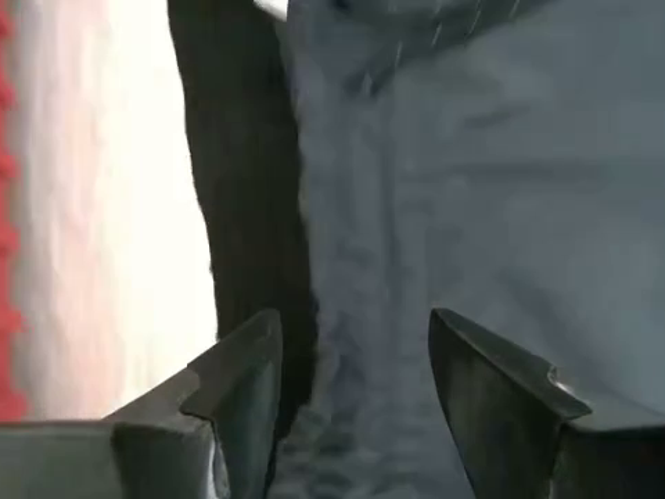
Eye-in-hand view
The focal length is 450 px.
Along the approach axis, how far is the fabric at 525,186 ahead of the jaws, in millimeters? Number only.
81
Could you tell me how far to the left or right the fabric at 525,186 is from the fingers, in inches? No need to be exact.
right by 3
